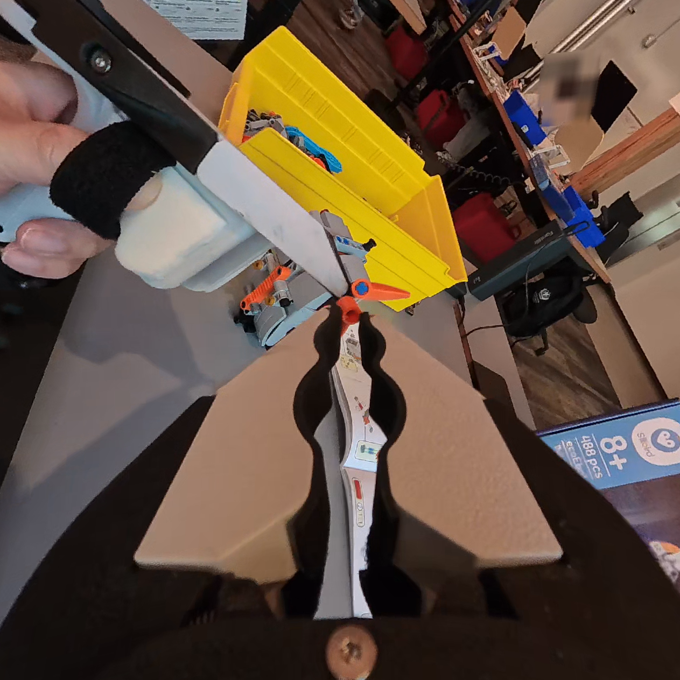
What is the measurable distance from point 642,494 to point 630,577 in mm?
393

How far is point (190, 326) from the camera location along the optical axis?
1.120ft

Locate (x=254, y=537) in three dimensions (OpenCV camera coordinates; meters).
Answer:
(-0.013, 0.031, 0.067)

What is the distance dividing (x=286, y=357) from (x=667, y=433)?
1.377 feet

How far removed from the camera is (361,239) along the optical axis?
46.3cm

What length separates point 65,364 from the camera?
26.7 cm

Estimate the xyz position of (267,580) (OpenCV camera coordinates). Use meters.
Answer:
(-0.011, 0.039, 0.069)

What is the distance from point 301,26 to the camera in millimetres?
2992

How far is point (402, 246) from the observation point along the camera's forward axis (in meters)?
0.467

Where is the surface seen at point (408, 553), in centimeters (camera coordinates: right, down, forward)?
(1.2, 3.5, 7.0)

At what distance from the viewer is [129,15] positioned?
19.08 inches

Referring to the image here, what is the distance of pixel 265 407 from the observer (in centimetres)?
9.4

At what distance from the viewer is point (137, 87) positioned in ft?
0.438

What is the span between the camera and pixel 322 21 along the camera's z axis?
3334mm

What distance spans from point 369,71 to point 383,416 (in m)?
4.081

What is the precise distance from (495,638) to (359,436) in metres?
0.335
